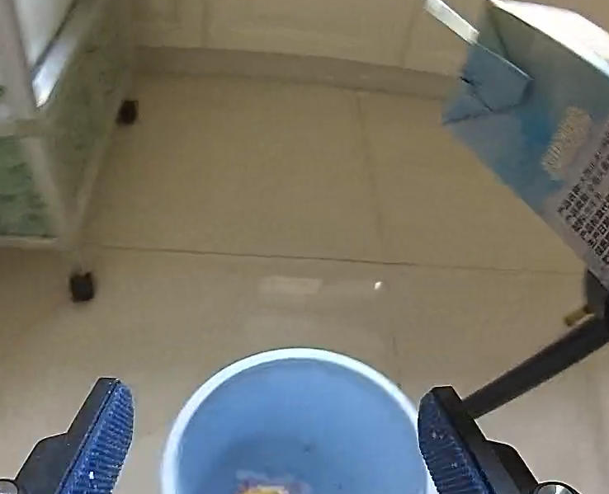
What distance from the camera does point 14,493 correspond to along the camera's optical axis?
0.227 feet

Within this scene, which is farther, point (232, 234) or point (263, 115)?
point (263, 115)

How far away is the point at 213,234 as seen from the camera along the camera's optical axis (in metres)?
0.919

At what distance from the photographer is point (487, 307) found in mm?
913

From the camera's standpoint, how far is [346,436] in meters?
0.583

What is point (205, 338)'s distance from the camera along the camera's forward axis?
806 mm

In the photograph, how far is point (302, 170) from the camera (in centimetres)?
103.4

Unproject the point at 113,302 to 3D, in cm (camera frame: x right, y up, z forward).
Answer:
(-31.1, -9.0, 81.6)

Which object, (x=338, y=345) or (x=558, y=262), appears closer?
(x=338, y=345)

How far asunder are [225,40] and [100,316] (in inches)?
25.88

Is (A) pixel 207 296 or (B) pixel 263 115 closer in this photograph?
(A) pixel 207 296

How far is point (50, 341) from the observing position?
75.7cm

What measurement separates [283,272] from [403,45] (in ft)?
1.968

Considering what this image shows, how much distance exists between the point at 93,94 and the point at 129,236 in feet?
0.843

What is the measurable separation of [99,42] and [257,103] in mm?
413

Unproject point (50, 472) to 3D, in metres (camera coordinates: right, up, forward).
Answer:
(-0.044, -0.039, 0.078)

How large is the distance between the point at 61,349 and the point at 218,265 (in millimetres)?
299

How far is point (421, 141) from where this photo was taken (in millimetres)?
1137

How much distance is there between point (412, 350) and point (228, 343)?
299mm

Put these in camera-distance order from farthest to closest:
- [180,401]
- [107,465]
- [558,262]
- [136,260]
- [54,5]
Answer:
[558,262], [136,260], [180,401], [54,5], [107,465]

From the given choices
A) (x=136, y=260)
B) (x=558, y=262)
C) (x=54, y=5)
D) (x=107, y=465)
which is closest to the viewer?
(x=107, y=465)

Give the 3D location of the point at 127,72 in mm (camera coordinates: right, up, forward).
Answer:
(-365, 367, 1013)

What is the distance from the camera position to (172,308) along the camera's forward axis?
82.6 cm
